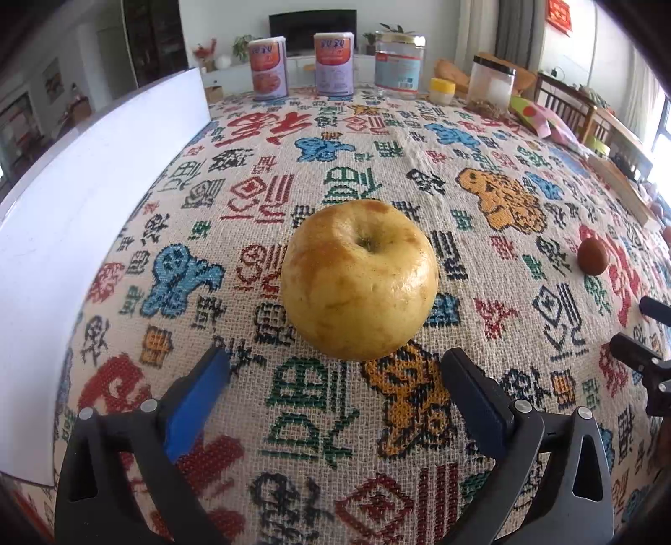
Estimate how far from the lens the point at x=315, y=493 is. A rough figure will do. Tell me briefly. I'd say 8 centimeters.
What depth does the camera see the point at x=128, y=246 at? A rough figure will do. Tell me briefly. About 16 centimeters from the camera.
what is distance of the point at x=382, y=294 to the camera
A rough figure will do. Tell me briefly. It's roughly 8 centimeters from the lens.
